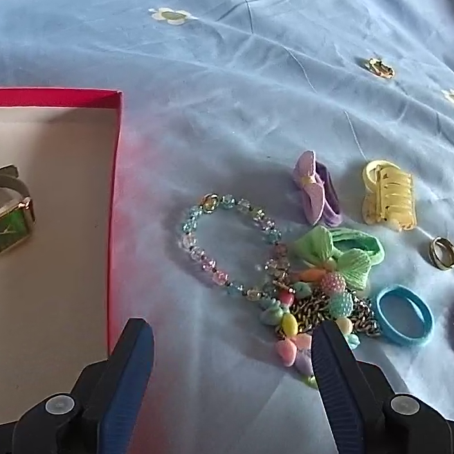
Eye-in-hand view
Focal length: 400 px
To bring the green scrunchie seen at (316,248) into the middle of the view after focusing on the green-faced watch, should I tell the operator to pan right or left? right
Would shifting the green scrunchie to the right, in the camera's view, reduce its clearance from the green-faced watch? no
